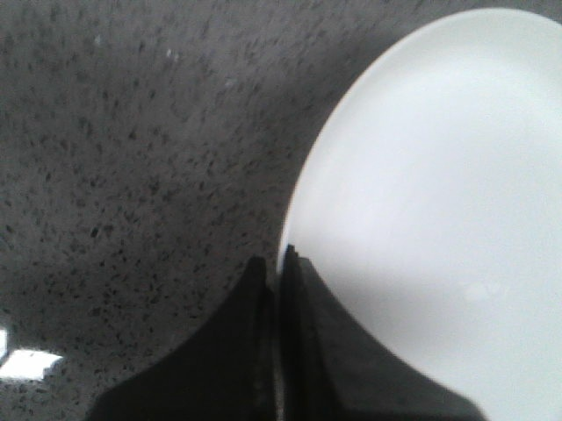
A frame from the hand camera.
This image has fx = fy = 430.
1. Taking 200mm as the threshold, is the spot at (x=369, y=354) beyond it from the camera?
no
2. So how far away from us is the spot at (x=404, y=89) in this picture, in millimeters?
Approximately 169mm.
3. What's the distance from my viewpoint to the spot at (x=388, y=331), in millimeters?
About 169mm.
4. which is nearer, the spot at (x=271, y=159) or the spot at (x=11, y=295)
The spot at (x=11, y=295) is the nearer one.
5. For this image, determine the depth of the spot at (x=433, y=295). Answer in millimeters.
It's about 176mm away.
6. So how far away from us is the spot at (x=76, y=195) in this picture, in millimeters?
I'd estimate 160mm.
